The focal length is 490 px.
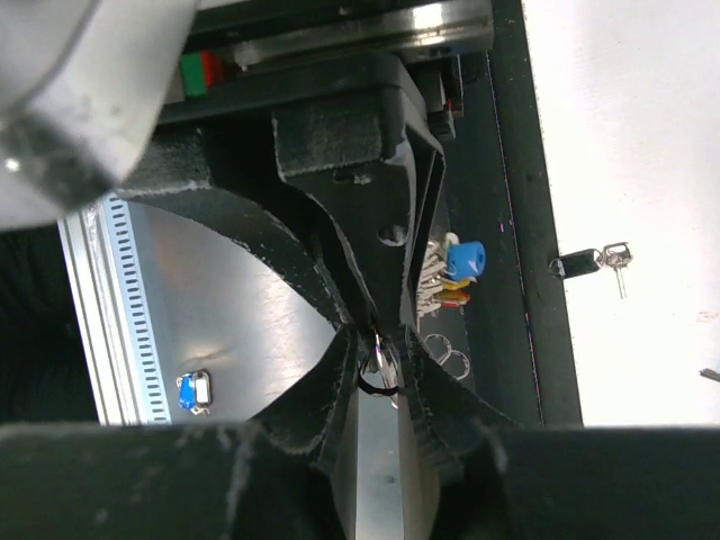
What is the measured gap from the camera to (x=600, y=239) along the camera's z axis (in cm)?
43.9

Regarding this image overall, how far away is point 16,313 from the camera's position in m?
0.83

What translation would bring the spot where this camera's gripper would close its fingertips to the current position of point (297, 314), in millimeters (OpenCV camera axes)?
(-77, 32, 412)

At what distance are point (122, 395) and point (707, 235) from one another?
2.332 ft

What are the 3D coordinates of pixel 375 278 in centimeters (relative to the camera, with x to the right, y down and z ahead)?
(0.4, 0.2, 13.3)

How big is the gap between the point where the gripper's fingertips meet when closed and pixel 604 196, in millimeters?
369

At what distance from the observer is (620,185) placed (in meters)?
0.43

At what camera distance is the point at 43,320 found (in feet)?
2.72

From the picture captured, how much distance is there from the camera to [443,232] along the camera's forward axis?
1.598ft

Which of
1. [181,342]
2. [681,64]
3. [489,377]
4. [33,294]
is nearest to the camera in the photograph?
[681,64]

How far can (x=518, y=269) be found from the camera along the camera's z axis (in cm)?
47.1

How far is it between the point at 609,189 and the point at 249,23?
0.43 metres

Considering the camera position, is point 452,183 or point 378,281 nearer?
point 378,281

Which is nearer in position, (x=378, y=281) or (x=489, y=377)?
(x=378, y=281)

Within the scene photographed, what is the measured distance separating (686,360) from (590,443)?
0.49 metres

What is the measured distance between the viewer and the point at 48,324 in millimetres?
828

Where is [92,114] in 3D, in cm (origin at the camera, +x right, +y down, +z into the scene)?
(-2.3, -1.4, 4.3)

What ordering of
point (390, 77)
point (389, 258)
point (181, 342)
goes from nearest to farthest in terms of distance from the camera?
point (390, 77)
point (389, 258)
point (181, 342)

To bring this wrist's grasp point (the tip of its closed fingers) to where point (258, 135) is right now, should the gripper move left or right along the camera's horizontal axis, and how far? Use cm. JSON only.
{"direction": "left", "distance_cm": 2.6}

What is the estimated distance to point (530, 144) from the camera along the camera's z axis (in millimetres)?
456

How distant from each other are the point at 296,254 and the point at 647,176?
40.8cm

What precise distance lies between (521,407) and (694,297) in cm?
19.0

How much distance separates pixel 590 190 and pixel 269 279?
0.35m

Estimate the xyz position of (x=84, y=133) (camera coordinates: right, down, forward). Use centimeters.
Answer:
(-2.4, -1.2, 4.3)

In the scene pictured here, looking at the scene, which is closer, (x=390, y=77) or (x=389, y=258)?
(x=390, y=77)

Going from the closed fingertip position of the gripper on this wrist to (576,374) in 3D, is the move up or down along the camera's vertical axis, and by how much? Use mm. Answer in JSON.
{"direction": "down", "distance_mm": 82}

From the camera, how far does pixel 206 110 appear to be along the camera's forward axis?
0.278ft
